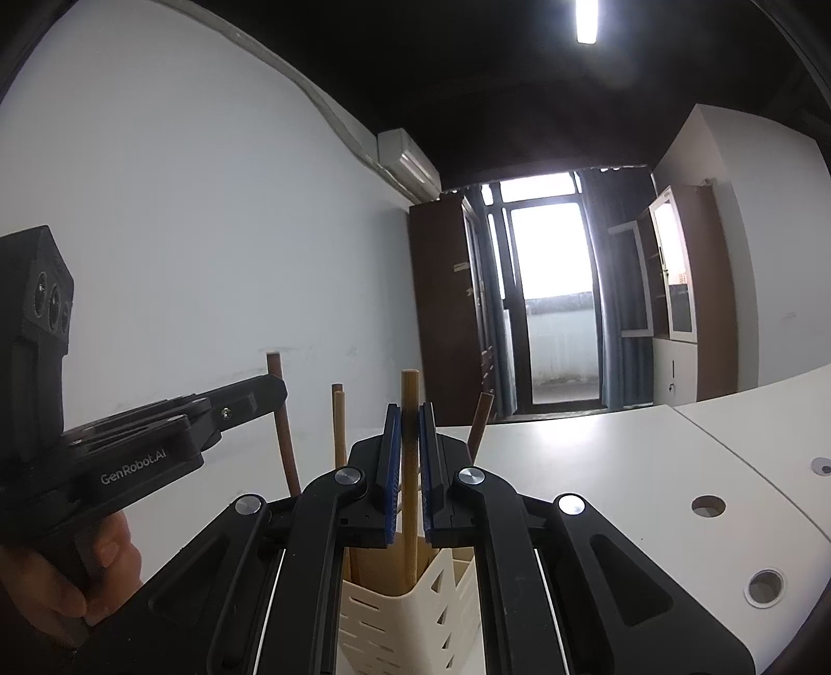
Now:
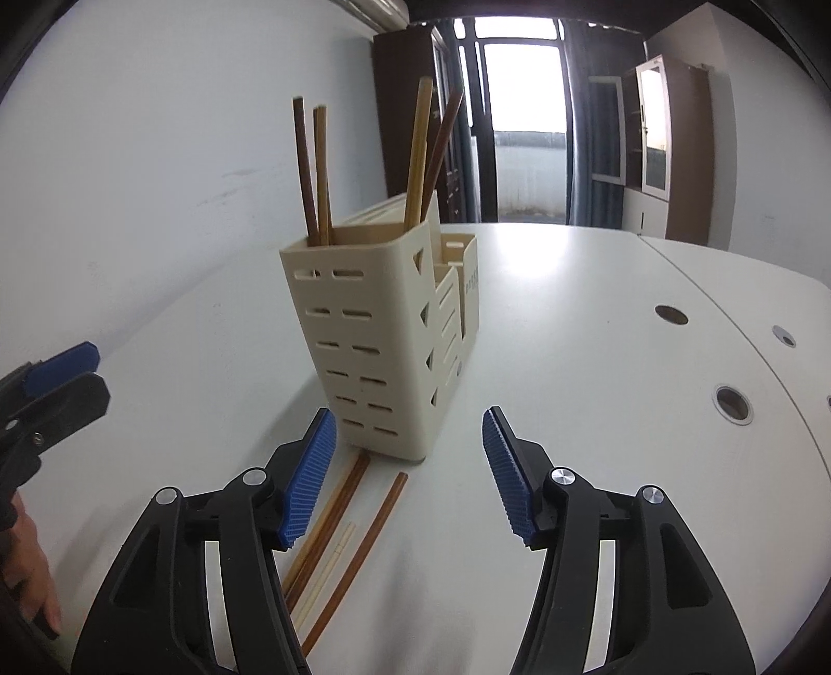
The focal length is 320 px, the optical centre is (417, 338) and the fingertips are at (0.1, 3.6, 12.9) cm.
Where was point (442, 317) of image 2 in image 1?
[463, 602]
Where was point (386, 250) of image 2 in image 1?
[401, 600]
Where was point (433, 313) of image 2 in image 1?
[453, 608]
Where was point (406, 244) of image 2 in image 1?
[420, 586]
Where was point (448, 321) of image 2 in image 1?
[468, 600]
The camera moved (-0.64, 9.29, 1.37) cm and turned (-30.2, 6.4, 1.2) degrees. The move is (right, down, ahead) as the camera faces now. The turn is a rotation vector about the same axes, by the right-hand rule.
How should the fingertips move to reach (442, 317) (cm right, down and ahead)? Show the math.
Same point in image 1: (463, 602)
Lens distortion: too large to triangulate
Depth by eye ≈ 22.2 cm
Right of the camera = (x − centre x) × depth ÷ focal length = (442 − 417) × 22.2 ÷ 320 = 1.7 cm
Down from the camera = (y − centre y) × depth ÷ focal length = (317 − 338) × 22.2 ÷ 320 = -1.5 cm
Offset = (right, down, depth) − fingertips = (1.7, -1.5, 22.2) − (0.1, 3.6, 12.9) = (1.6, -5.1, 9.3) cm
Between the fingers? no
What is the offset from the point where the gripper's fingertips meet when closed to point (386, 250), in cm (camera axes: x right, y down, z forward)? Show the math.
Same point in image 1: (401, 600)
Lens distortion: too large to triangulate
Depth by eye ≈ 14.6 cm
Right of the camera ≈ -1.4 cm
Down from the camera ≈ -4.2 cm
Offset = (right, down, depth) − fingertips = (-1.4, -4.2, 14.6) − (0.1, 3.6, 12.9) = (-1.5, -7.8, 1.7) cm
Between the fingers? no
